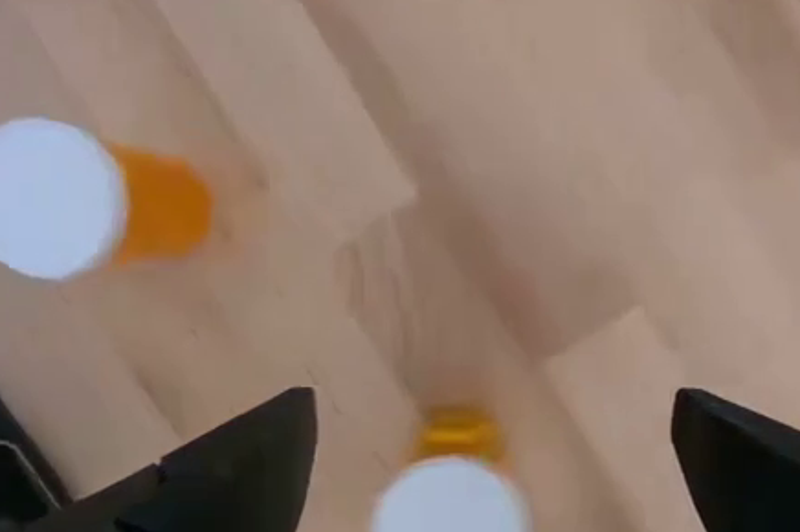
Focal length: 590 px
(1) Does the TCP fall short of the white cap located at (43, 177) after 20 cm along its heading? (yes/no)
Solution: No
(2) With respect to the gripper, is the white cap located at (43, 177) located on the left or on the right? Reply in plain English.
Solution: Compared with the jaws, the white cap located at (43, 177) is off to the left.
